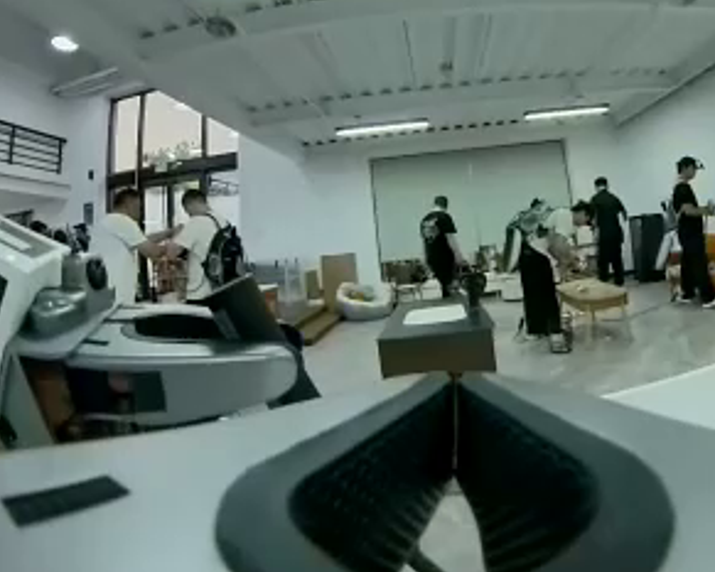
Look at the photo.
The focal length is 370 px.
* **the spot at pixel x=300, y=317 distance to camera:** 4959 millimetres
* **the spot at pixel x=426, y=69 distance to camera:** 3193 millimetres
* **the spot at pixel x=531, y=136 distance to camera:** 4359 millimetres
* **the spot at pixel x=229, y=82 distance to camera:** 3306 millimetres
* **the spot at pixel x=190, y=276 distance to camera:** 2719 millimetres
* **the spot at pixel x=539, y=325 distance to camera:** 2964 millimetres
